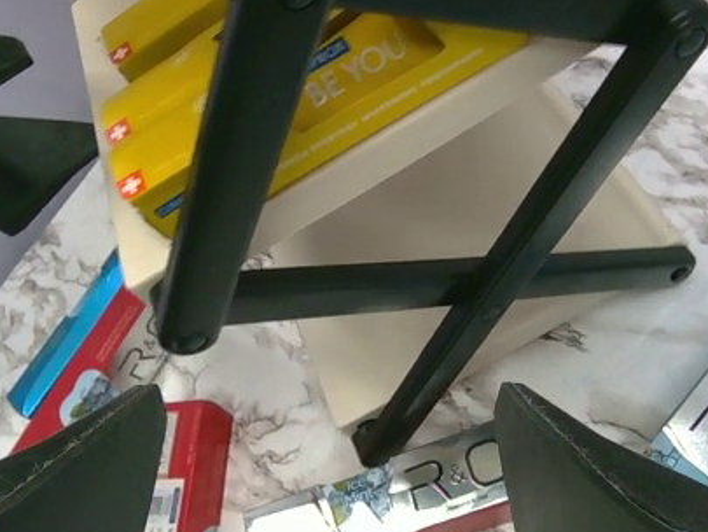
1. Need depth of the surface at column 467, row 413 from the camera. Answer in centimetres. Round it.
It's 44 cm away.
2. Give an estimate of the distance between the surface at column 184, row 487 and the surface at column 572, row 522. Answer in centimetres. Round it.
~40 cm
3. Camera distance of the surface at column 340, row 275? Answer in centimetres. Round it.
30 cm from the camera.
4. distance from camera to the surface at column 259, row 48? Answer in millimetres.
It's about 186 mm away.
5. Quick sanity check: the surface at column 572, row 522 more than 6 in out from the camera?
nope
